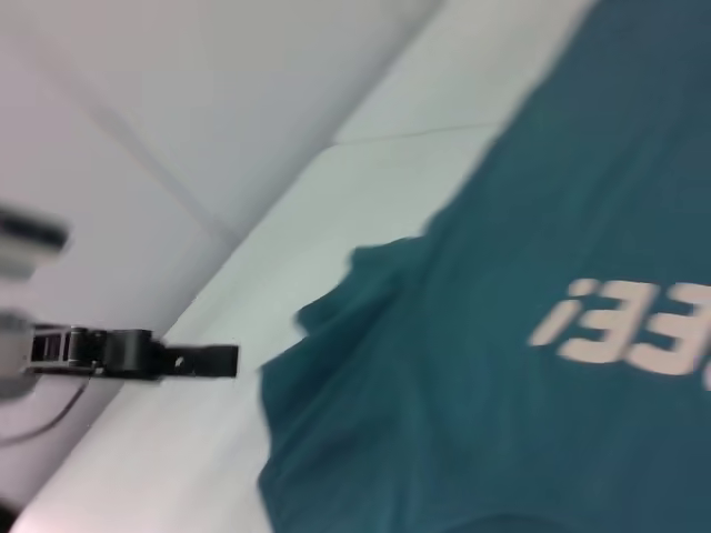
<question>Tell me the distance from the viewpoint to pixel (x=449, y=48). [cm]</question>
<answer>approx. 83.0 centimeters</answer>
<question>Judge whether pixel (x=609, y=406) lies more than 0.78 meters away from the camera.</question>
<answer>no</answer>
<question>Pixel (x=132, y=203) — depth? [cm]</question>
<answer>approx. 81.8 centimeters</answer>
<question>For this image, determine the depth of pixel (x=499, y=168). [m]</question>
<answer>approx. 0.555 meters</answer>
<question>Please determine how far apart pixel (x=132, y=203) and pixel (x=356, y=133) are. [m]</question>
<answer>approx. 0.286 meters</answer>
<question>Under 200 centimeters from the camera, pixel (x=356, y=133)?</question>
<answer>yes</answer>
